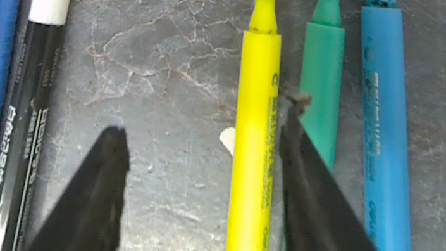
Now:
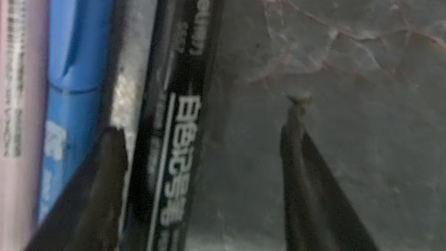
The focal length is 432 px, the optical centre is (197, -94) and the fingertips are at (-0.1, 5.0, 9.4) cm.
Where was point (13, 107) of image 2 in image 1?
out of view
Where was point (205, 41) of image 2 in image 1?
[53, 77]
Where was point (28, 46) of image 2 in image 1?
out of view
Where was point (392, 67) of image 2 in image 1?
[161, 91]
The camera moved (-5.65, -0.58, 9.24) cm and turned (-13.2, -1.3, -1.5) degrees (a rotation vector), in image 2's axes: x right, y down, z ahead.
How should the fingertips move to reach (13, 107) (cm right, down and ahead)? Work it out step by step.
Same point in image 1: out of view, so can't triangulate
Depth ≈ 9.6 cm
Right of the camera ≈ -4.1 cm
Down from the camera ≈ 4.2 cm
From the fingertips = (right, down, depth) − fingertips = (-4.1, 4.2, 9.6) − (-0.1, 5.0, 9.4) = (-4.0, -0.8, 0.2) cm
Between the fingers? maybe
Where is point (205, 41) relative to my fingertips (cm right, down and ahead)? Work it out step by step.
Same point in image 1: (53, 77)
Lens distortion: small
Corrected for the turn = (53, 77) rotated by (13.2, 1.3, 1.5) degrees = (69, -34)
Shift in x = 69 − 205 = -136 px
Pixels from centre = 69 − 197 = -128 px
Depth = (focal length × move right − pixels from centre × move ahead) / shift = (432 × (-5.65) − (-128) × 9.24) / (-136) = (-2440.8 − (-1182.72)) / (-136) = -1258.08 / (-136) = 9.3 cm
Right of the camera ≈ 0.2 cm
Down from the camera ≈ 2.7 cm
From the fingertips = (right, down, depth) − fingertips = (0.2, 2.7, 9.3) − (-0.1, 5.0, 9.4) = (0.3, -2.3, -0.1) cm
Between the fingers? no
